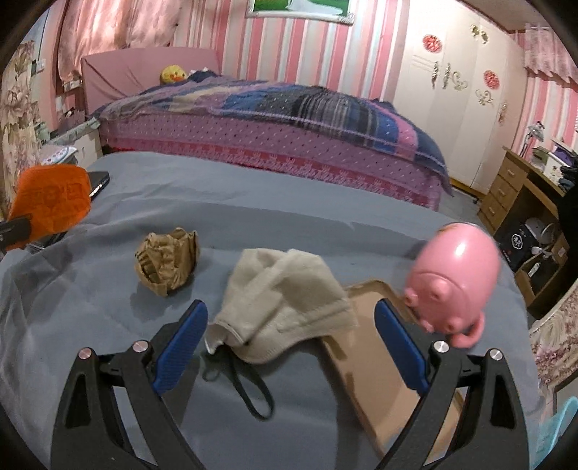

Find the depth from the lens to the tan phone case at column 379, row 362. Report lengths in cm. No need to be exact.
12 cm
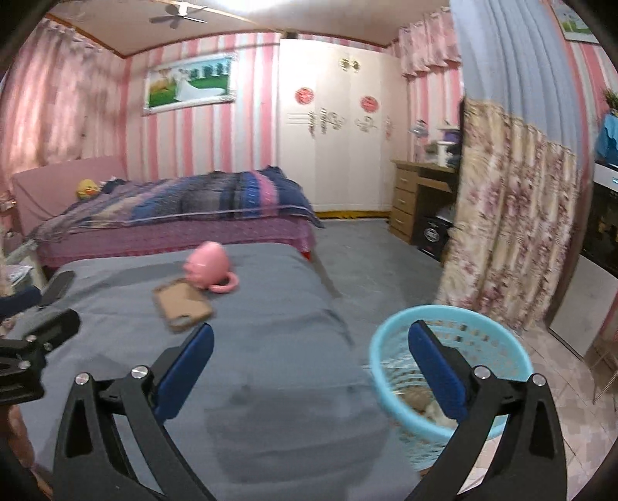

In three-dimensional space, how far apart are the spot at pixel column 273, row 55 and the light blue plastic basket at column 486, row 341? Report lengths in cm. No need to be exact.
346 cm
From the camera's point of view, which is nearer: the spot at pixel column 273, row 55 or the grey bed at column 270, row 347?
the grey bed at column 270, row 347
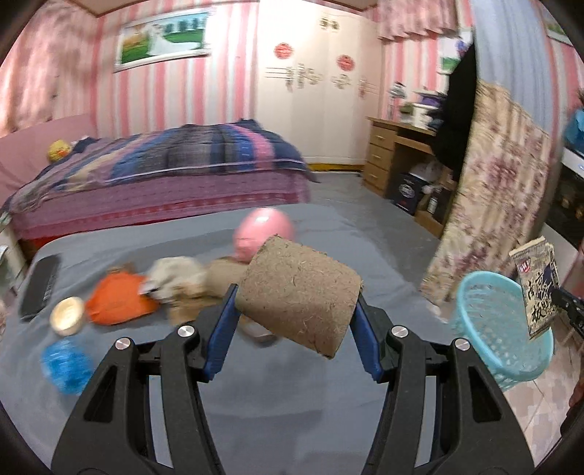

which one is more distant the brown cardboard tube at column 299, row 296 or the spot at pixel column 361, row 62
the spot at pixel column 361, row 62
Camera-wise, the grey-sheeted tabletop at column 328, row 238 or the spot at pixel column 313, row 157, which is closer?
the grey-sheeted tabletop at column 328, row 238
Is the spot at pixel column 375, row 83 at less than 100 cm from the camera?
no
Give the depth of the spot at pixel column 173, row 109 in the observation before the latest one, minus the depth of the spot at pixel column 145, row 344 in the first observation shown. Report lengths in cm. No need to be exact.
224 cm
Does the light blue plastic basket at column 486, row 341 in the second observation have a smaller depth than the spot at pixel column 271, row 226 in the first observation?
no
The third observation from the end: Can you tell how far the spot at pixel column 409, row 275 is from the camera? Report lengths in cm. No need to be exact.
15 cm
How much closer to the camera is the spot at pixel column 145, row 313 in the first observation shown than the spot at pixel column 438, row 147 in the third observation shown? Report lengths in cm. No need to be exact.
103 cm
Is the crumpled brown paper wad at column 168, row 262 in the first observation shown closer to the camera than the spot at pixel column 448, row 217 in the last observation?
yes
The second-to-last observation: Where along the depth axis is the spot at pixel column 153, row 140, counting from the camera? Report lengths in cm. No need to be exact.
240 cm
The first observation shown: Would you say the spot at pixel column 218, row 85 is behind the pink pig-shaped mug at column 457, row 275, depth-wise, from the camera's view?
yes
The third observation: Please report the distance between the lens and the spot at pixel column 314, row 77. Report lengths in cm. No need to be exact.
204 cm
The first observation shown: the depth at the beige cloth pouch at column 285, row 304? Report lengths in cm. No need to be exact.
13 cm
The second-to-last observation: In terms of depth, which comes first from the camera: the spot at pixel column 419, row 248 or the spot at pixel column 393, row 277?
the spot at pixel column 393, row 277
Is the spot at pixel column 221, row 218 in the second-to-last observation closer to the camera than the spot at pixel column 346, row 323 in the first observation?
no
